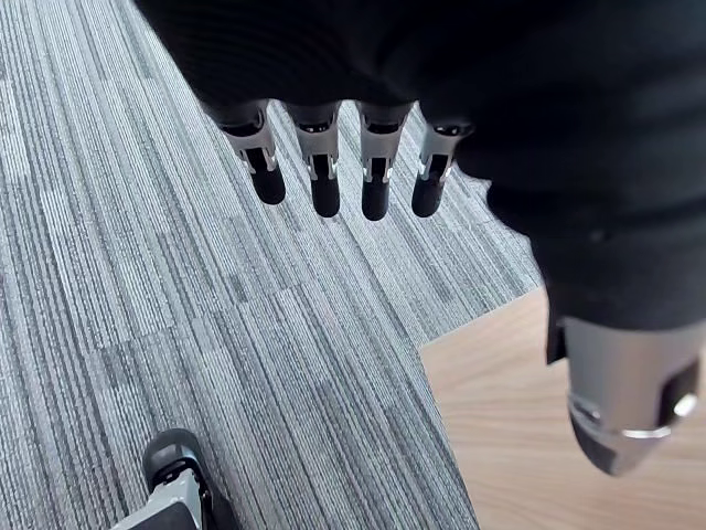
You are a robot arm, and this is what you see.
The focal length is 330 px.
the depth at the point at (339, 438)? I need it in mm. No need to be exact. Leave out the unit.
456

How far off is the point at (77, 213) from the point at (42, 201)? I need it in mm. No need to be exact. Leave out the unit.
46

Let me know how far beyond the point at (70, 436) the point at (77, 213) sits along the viewing direction. I need it in mm. No need to be exact. Leave out the unit.
101

For this photo, is the point at (252, 257) or the point at (141, 377) closer to the camera?
point at (141, 377)

Any idea how far the point at (252, 257) is from the point at (141, 377)? I need it in mm. No need to be exact. Leave out the unit.
215

Say the depth of the point at (42, 201). I need it in mm. No need to be exact. Leave out the unit.
460

Where along the depth axis is the point at (87, 426), counting from the camera? I need it in mm. No need to be exact. Leave out the unit.
378

If you measured straight from the point at (70, 436) to the point at (87, 426) with a ruler, what would you get? I need it in mm. No need to be exact. Leave out the unit.
18

